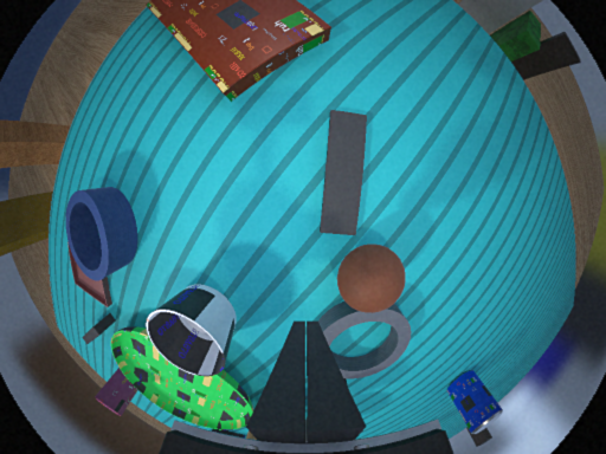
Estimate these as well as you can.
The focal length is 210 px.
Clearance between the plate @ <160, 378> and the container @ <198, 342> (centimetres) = 1.0
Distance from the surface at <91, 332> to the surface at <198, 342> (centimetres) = 20.8
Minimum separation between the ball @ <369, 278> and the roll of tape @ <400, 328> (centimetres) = 0.6
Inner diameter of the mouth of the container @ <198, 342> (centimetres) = 7.9
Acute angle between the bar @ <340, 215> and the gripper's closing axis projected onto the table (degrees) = 85
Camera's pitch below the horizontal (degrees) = 78
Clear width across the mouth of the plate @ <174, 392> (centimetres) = 24.2
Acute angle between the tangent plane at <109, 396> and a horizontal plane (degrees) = 89
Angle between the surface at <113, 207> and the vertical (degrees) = 0
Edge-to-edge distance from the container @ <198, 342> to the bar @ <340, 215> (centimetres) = 11.6
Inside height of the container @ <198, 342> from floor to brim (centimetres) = 5.7
